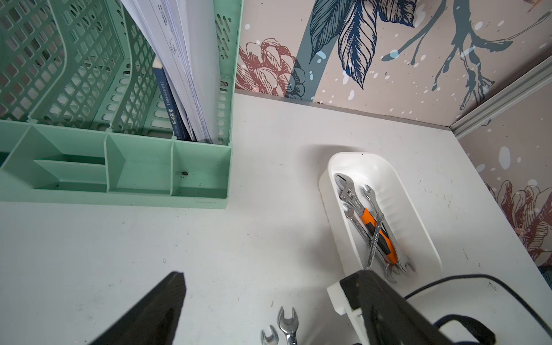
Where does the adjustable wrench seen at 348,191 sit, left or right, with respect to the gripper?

Right

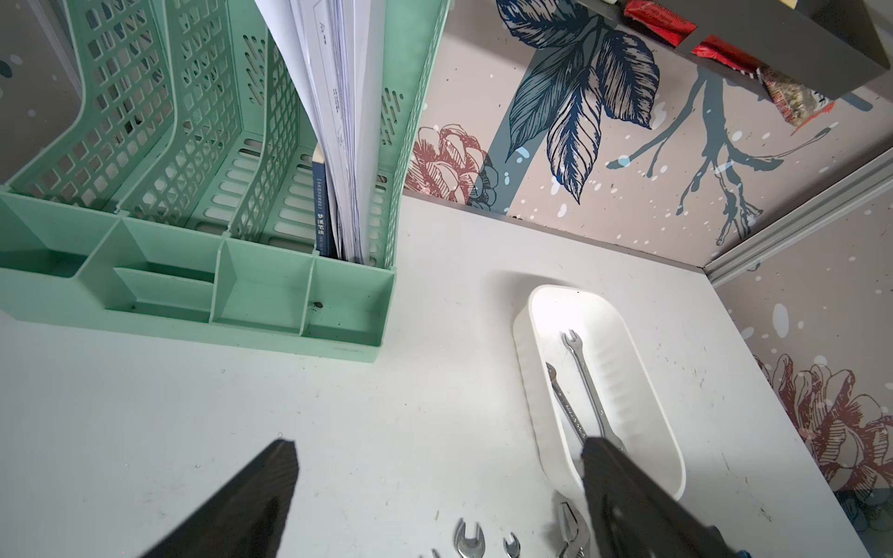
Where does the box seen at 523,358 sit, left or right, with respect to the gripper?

Right

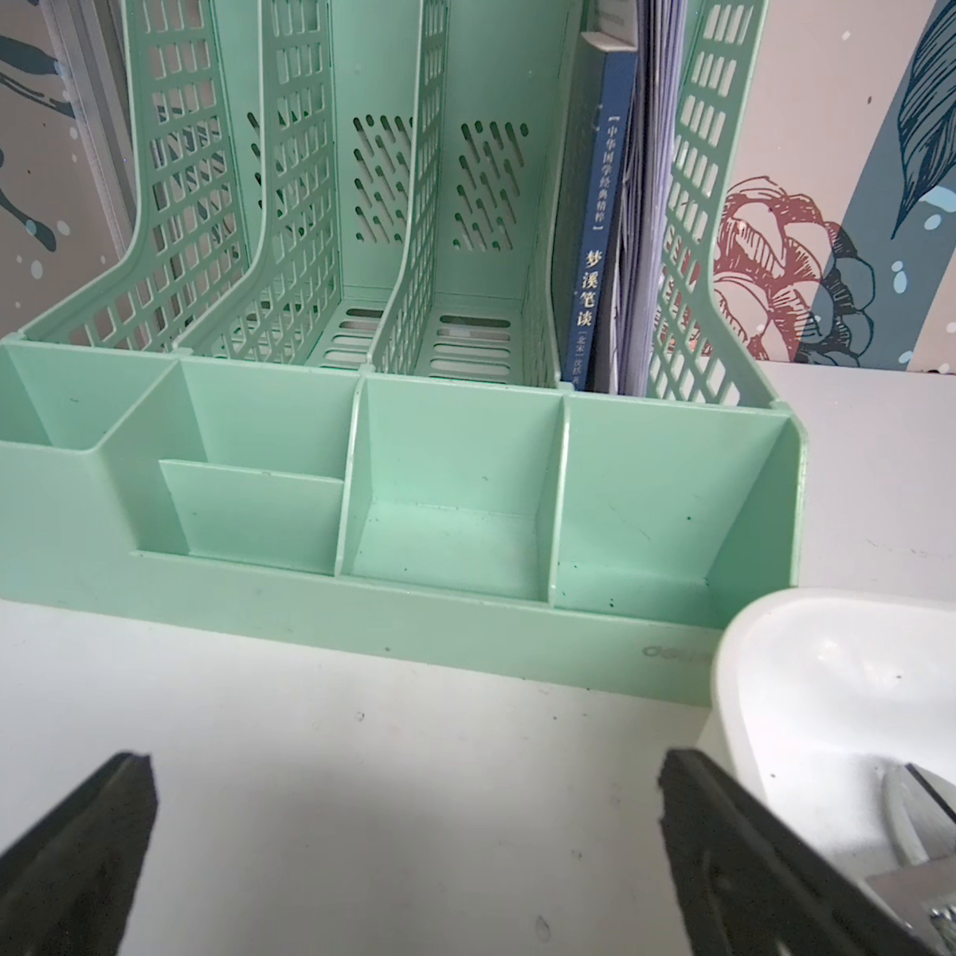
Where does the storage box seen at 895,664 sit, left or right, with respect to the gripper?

Right

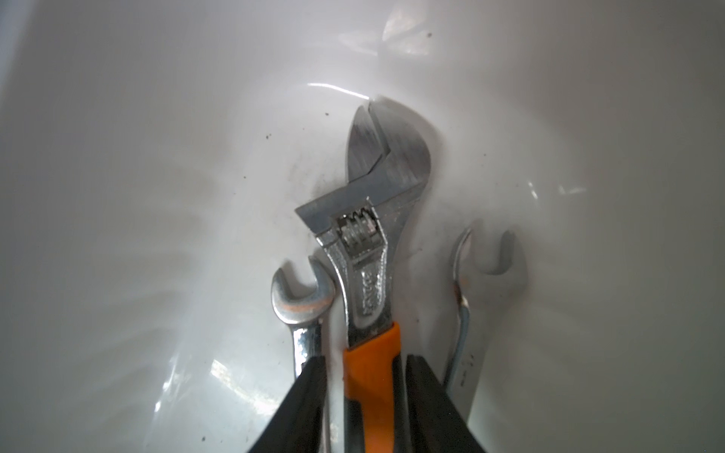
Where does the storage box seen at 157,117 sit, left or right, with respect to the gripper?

Left

